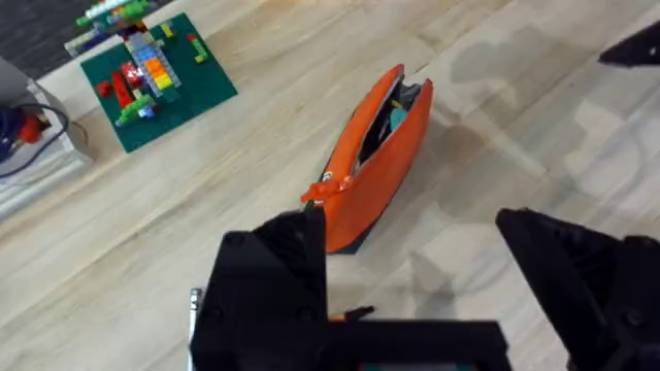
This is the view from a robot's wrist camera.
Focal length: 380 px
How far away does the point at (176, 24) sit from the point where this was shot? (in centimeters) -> That's 53.8 cm.
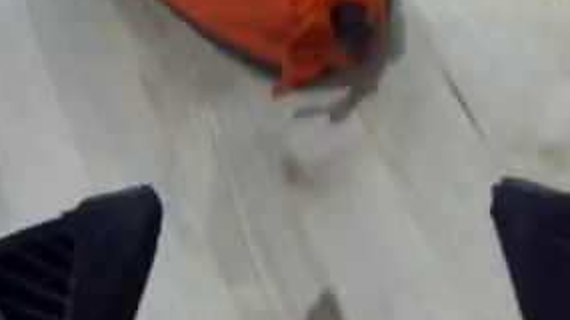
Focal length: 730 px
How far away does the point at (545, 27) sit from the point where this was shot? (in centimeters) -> That's 32.9 cm.
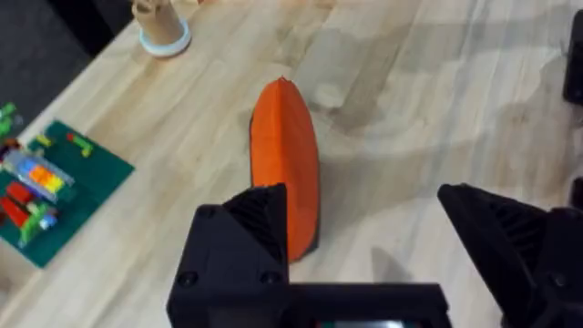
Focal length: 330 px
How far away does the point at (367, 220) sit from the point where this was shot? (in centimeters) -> That's 41.4 cm.
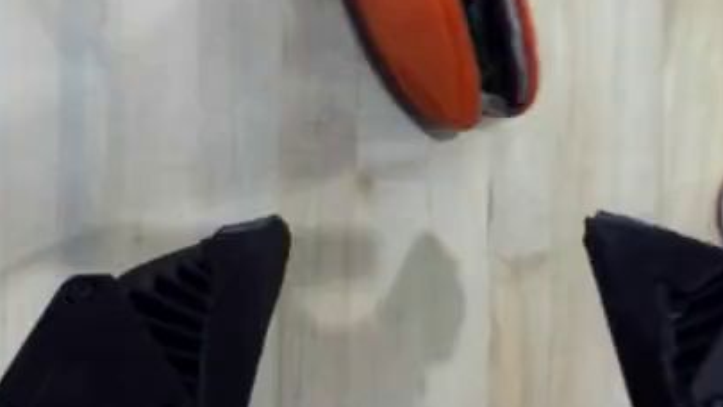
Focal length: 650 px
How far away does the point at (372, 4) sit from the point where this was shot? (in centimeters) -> That's 35.5 cm.
